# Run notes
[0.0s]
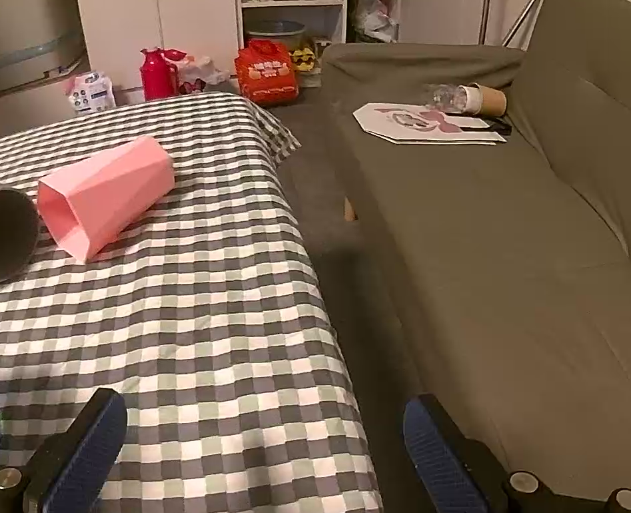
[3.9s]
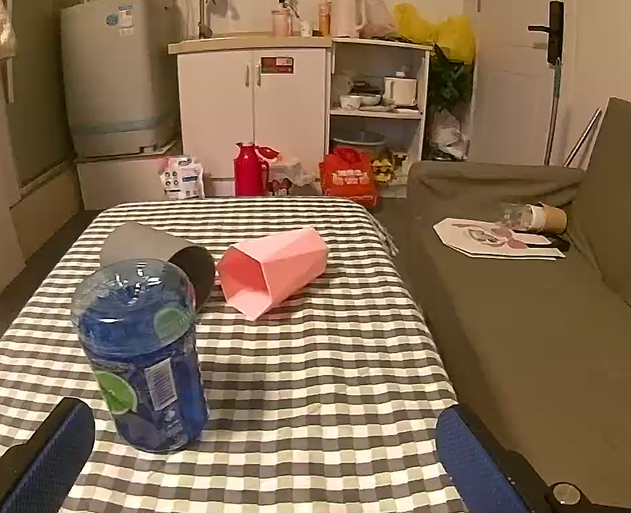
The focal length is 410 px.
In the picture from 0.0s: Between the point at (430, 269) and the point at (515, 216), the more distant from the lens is the point at (515, 216).
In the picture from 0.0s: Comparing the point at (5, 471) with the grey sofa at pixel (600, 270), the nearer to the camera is the point at (5, 471).
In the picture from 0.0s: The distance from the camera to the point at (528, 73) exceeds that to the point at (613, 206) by 22.3 centimeters.
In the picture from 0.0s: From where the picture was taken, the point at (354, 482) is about 16.7 centimeters away.
